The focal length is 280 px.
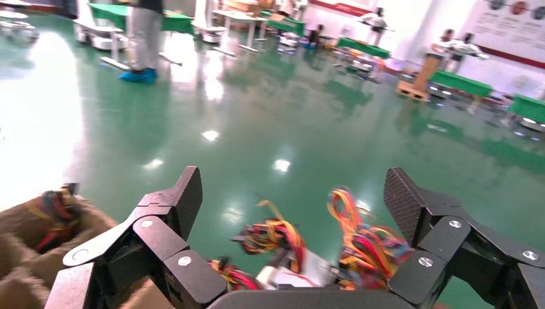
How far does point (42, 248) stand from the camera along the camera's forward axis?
453 millimetres

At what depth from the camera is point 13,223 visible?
0.431 metres

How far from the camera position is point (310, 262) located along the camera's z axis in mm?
368

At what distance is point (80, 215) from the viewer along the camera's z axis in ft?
1.510

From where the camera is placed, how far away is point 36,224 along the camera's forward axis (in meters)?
0.459
